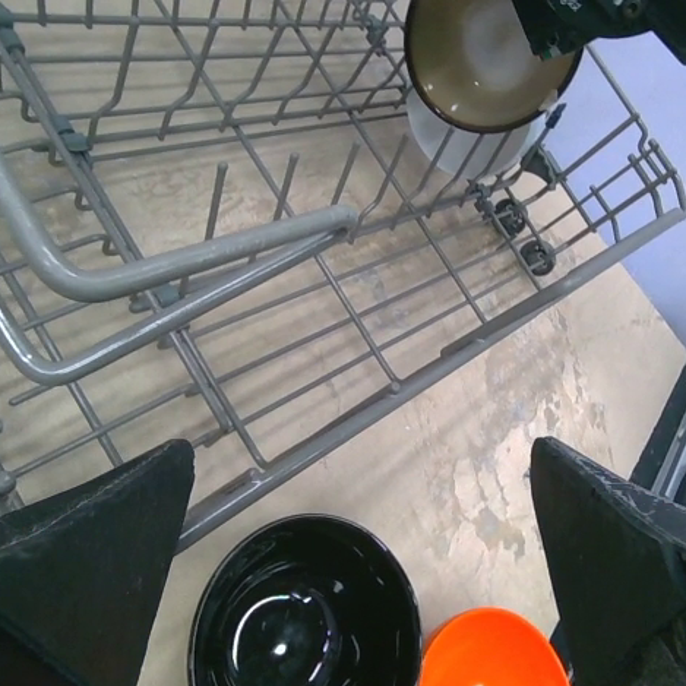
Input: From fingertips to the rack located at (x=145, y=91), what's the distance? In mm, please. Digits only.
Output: 358
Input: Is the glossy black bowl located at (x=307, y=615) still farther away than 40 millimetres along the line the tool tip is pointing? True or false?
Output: False.
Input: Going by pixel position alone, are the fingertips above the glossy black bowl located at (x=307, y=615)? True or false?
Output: True.
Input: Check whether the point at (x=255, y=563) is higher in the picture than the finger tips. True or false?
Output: False.
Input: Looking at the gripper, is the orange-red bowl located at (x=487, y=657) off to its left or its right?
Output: right
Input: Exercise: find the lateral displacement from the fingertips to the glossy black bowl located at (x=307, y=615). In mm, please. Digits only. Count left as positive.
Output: +36
